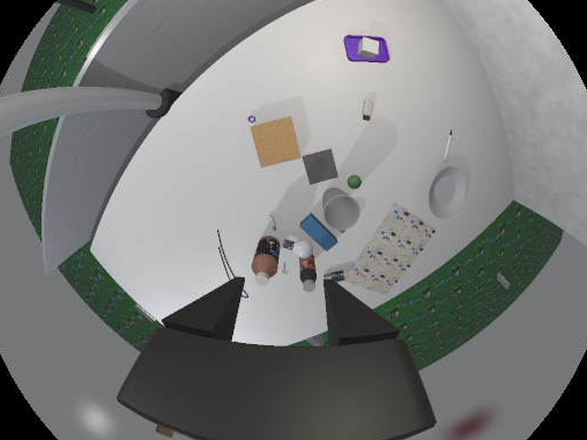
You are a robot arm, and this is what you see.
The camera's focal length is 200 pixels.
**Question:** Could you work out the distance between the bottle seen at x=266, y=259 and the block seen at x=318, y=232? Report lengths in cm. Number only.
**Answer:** 15.1

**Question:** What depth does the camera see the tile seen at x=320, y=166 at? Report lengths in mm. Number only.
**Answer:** 469

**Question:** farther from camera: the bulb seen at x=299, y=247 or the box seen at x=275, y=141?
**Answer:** bulb

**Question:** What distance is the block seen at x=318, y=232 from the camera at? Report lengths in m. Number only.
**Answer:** 0.513

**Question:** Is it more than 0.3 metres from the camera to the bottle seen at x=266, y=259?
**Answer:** Yes

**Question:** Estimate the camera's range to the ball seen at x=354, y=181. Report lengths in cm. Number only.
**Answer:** 45.1

